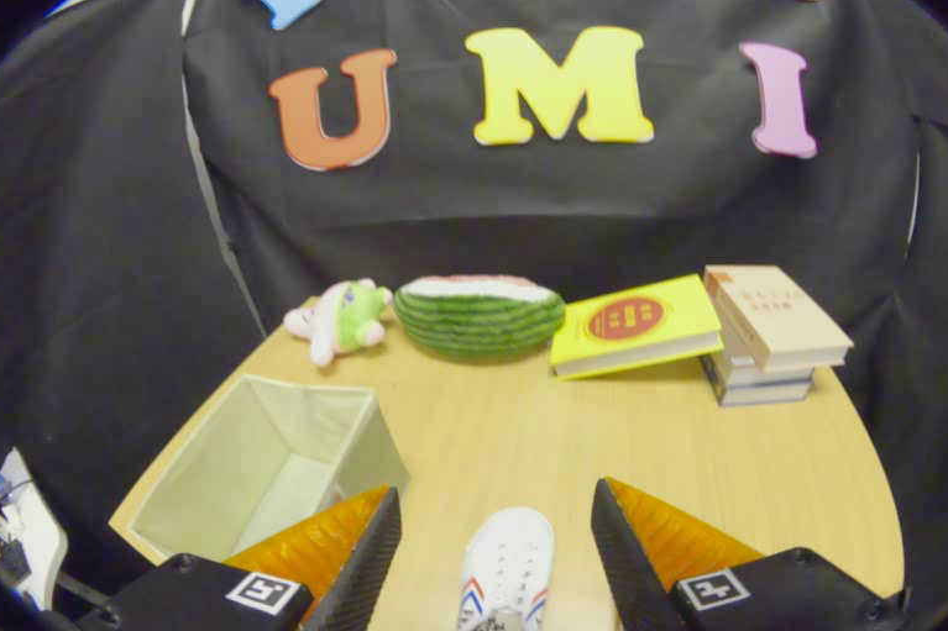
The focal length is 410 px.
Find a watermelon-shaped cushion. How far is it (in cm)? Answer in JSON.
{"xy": [481, 315], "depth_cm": 63.6}
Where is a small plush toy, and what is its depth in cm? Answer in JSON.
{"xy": [340, 319], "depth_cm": 71.3}
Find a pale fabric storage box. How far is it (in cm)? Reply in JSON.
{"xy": [267, 467], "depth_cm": 46.1}
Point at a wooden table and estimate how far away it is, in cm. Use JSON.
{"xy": [749, 474], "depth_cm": 42.3}
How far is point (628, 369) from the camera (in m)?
0.658
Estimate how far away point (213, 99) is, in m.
0.730
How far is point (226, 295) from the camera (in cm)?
103.0
